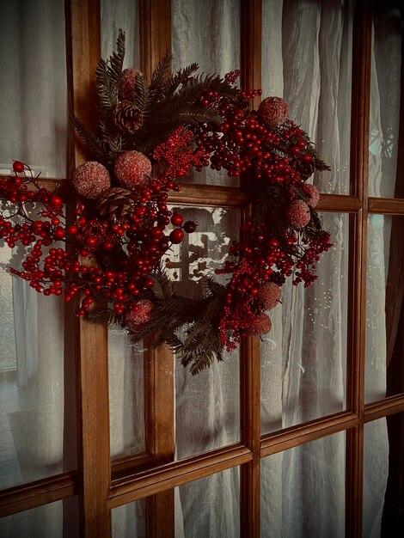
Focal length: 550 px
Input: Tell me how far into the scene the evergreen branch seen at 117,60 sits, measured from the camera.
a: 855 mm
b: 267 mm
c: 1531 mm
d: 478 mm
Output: a
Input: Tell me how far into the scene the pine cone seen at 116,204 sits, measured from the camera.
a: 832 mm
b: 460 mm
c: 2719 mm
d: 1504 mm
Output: a
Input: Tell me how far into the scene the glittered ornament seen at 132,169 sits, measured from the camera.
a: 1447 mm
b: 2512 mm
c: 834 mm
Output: c
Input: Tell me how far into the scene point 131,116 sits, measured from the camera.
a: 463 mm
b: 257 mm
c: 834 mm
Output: c
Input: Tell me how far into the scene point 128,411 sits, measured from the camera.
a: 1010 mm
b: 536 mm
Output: a
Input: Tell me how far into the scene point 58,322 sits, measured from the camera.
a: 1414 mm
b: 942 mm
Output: b
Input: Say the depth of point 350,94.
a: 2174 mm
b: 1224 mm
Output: b
